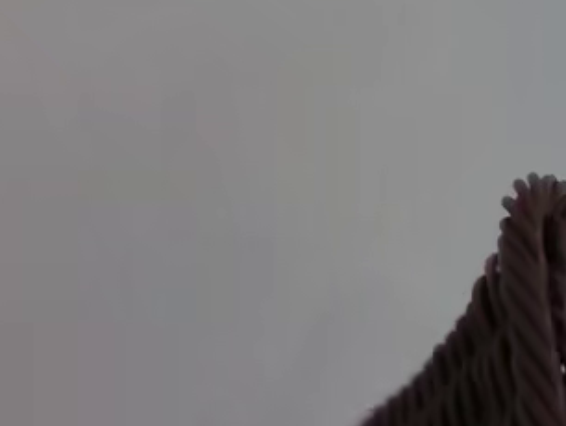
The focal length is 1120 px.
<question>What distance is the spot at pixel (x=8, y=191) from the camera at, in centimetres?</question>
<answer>Approx. 37.3 centimetres.</answer>
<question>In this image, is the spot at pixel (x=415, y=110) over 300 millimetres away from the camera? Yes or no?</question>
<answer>Yes.</answer>
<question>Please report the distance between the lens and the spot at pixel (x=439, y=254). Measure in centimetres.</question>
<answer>Approx. 52.5 centimetres.</answer>
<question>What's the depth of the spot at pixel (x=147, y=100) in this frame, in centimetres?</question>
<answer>Approx. 38.4 centimetres.</answer>
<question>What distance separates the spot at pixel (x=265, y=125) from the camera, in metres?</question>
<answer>Approx. 0.422 metres.</answer>
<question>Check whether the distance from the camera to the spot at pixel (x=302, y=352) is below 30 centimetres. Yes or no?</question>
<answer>No.</answer>
